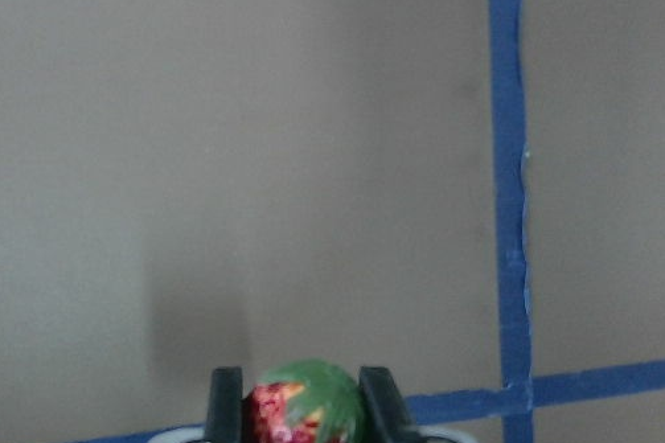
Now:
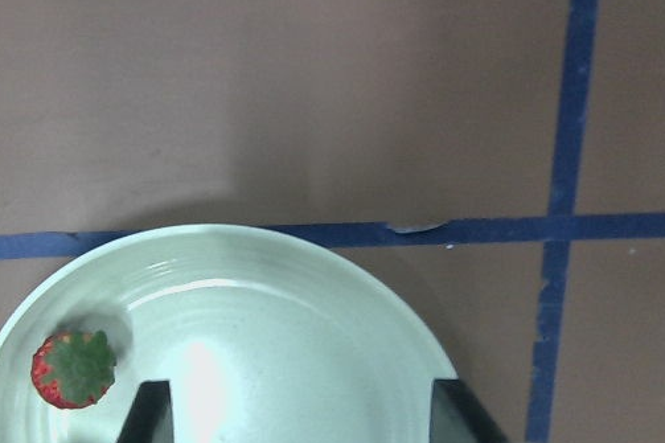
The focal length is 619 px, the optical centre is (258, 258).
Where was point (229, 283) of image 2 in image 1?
out of view
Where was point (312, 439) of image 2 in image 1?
out of view
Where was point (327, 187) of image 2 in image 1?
out of view
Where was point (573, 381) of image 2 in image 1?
out of view
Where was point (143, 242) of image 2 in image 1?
out of view
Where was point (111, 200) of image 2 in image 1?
out of view
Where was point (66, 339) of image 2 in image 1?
out of view
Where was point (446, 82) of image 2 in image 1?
out of view
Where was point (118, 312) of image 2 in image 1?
out of view
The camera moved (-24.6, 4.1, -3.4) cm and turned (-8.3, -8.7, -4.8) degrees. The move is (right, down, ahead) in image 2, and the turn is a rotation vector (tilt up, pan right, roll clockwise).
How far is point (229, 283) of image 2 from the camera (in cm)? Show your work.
In image 1: out of view, so can't triangulate
Estimated depth ≈ 23.6 cm
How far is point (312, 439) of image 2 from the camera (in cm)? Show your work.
In image 1: out of view, so can't triangulate
Estimated depth ≈ 25.4 cm
